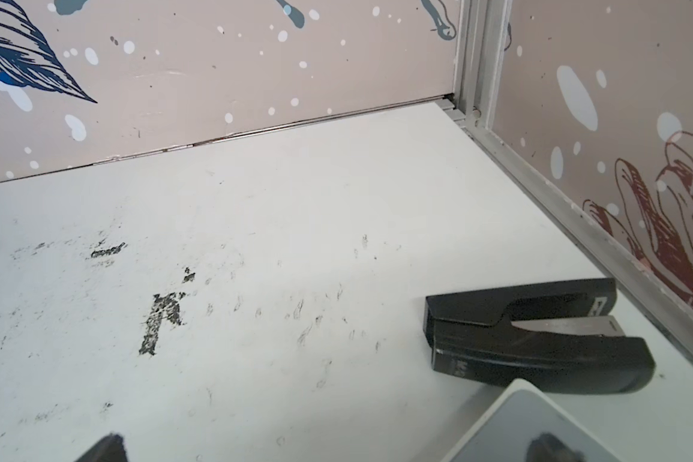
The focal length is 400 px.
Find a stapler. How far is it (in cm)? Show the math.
Pixel: (536, 332)
Edges: (431, 348), (623, 334)
Span in the image = √((623 - 431)² + (348 - 334)²) = 193 px
Real span ≈ 9.3 cm
Depth = focal length · real span / span in the image = 400 · 9.3 / 193 = 19.3 cm
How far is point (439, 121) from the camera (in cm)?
42.5
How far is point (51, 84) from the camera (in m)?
0.42
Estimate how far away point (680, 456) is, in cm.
17.7
